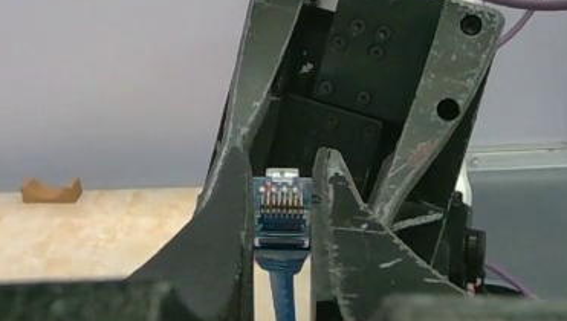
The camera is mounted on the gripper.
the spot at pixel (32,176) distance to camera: 991 mm
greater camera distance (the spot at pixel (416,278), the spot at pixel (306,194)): the spot at pixel (306,194)
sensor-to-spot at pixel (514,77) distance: 840 mm
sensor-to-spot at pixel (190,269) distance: 85 mm
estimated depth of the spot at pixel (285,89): 247 mm
